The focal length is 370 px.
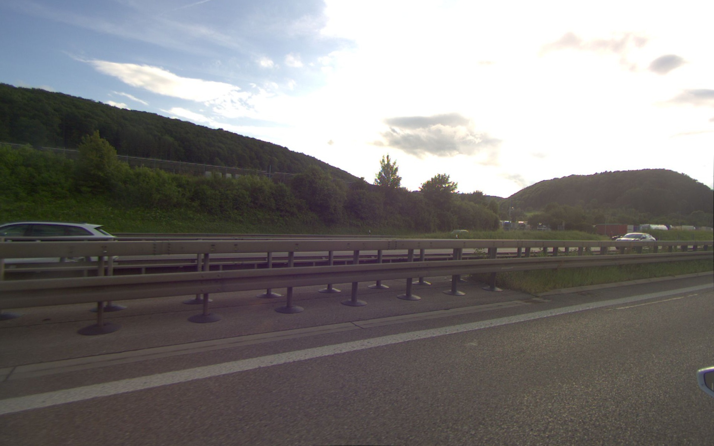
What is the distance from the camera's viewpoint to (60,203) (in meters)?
30.4

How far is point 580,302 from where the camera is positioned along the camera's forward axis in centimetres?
751

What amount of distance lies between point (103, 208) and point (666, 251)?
3867 centimetres

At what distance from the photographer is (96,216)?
30.9 metres

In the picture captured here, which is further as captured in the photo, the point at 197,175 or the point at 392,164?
the point at 392,164

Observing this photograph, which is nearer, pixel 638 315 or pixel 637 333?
pixel 637 333

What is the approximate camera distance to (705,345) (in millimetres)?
4935

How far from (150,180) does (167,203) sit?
264 cm

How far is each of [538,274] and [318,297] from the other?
5954mm

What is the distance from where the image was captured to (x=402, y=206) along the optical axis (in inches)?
2162

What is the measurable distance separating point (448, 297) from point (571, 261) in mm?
4959

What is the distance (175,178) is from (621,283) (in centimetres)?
3774

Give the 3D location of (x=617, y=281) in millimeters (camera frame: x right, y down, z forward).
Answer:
(7515, 1570, 10681)

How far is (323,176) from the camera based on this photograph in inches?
1892

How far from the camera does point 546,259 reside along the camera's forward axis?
979 centimetres

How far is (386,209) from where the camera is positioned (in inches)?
2032

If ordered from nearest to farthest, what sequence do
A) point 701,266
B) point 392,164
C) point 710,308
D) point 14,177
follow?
point 710,308, point 701,266, point 14,177, point 392,164

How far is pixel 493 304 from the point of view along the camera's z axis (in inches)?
282

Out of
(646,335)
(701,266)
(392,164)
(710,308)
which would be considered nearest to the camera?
(646,335)

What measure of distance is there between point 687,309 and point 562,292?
2.21 meters

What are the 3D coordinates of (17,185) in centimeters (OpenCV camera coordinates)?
(-2695, -304, 2881)

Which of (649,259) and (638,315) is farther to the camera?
(649,259)

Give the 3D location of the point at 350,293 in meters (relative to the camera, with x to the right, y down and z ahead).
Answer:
(-0.20, 1.34, 7.50)
